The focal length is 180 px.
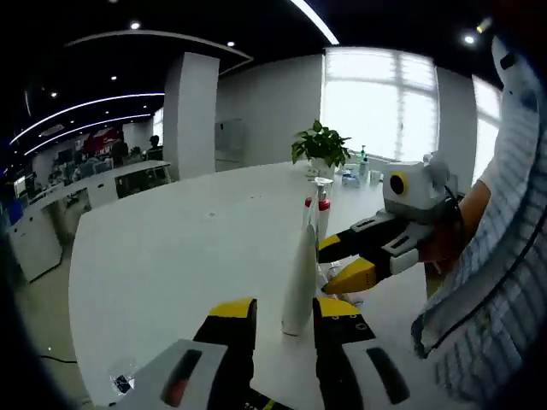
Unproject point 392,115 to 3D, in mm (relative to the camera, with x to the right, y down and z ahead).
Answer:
(1393, -1255, 1689)

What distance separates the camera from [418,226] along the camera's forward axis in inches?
6.16

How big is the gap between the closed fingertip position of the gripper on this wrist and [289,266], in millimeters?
219

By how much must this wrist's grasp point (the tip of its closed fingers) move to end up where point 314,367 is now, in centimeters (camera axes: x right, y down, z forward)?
(4.1, 12.9, 3.0)

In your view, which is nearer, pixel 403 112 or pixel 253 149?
pixel 403 112

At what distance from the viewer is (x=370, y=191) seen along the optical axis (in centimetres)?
90.9

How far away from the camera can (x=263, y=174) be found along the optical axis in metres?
1.104

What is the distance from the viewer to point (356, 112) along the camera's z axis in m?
1.913

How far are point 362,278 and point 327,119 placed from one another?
8.145 feet

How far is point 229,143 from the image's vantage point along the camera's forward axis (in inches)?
117.83

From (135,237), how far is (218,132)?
320.3 cm

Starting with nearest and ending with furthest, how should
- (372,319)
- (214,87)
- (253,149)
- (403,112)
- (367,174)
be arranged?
1. (372,319)
2. (367,174)
3. (403,112)
4. (214,87)
5. (253,149)

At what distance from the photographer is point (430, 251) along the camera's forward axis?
16.2 cm

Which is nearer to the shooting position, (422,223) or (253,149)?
(422,223)

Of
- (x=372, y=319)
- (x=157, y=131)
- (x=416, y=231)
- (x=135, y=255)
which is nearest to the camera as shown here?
(x=416, y=231)

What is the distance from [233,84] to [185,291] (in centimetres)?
356.9

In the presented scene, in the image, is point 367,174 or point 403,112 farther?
point 403,112

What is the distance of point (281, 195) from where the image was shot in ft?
2.409

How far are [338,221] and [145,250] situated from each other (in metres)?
0.535

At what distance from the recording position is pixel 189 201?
626 mm

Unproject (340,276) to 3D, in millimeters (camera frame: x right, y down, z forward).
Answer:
(51, 52, 144)

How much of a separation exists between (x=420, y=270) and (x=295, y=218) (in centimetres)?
37.8

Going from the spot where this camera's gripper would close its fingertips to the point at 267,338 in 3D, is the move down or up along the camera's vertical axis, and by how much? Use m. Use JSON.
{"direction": "down", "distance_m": 0.108}

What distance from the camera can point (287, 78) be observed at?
210.8 centimetres

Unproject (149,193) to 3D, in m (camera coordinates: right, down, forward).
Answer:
(-0.649, -0.110, 0.714)

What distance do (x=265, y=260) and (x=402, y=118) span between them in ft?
7.850

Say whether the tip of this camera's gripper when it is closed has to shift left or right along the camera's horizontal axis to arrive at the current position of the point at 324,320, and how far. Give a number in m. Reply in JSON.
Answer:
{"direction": "right", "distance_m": 0.025}
